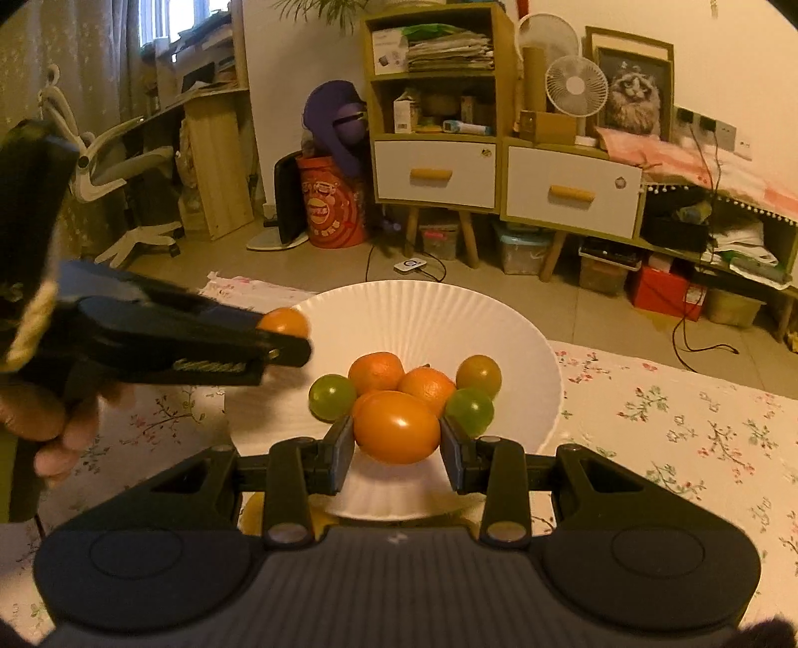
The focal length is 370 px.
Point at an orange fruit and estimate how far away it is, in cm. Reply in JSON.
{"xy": [380, 370], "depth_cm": 23.5}
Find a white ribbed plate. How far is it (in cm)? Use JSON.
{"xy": [439, 325], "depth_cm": 29.0}
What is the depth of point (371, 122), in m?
0.977
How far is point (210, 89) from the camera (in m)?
1.189
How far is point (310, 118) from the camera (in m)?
0.994
